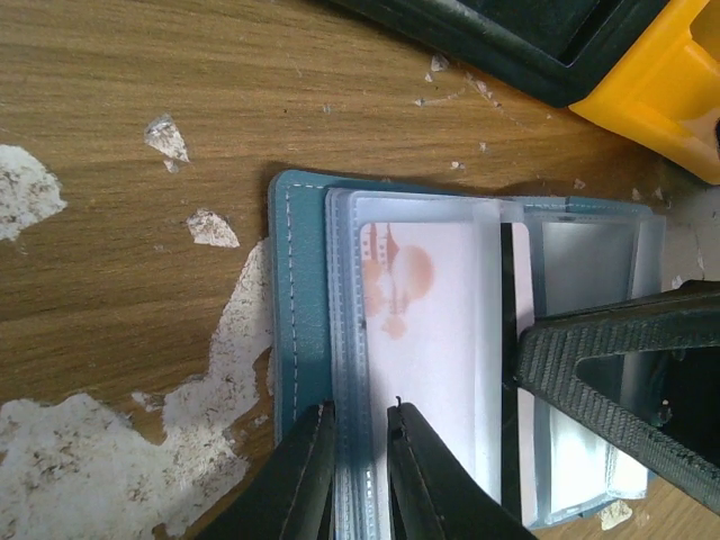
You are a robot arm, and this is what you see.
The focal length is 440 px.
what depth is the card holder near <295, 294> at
9.3 centimeters, roughly.
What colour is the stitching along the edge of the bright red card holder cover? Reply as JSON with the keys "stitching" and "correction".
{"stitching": "whitish", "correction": "The cover is teal blue, not bright red."}
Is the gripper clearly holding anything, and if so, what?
Nothing clearly held
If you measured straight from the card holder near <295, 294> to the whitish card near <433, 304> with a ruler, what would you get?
Best guess: 3.4 centimeters.
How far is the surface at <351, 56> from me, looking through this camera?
Roughly 11.0 centimeters from the viewpoint.
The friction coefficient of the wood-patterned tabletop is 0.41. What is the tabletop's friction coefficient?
0.41
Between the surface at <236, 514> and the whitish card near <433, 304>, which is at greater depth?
The whitish card near <433, 304> lies farther out.
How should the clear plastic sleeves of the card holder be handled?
Lift them gently by the edge so that the thin plastic doesn't crease or tear.
